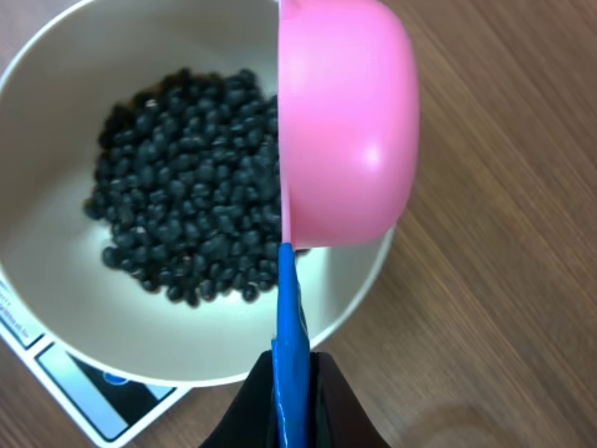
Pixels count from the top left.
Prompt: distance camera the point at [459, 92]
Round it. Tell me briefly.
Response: I'd say 29 cm.

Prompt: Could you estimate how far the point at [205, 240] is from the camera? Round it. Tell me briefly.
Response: Maybe 21 cm.

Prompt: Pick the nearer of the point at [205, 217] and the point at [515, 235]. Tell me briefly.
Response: The point at [205, 217] is in front.

